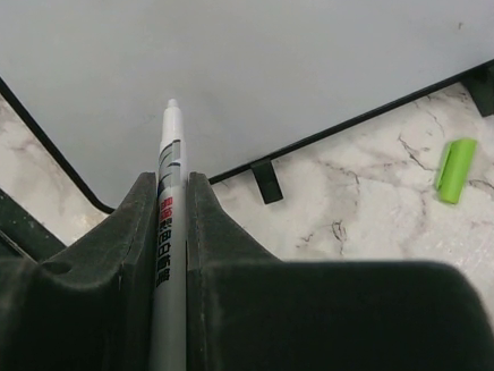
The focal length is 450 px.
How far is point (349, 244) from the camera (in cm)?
28.8
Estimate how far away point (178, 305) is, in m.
0.094
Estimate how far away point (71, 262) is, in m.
0.077
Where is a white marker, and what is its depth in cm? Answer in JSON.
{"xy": [167, 359], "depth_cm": 8.4}
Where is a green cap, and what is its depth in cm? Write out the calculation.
Position in the image: (452, 179)
Edge pixels: (445, 202), (462, 138)
Apparent span = √((462 - 445)² + (202 - 138)²) = 66 px
Actual span ≈ 4.2 cm
Distance = focal length × actual span / apparent span = 450 × 4.2 / 66 = 28.6 cm
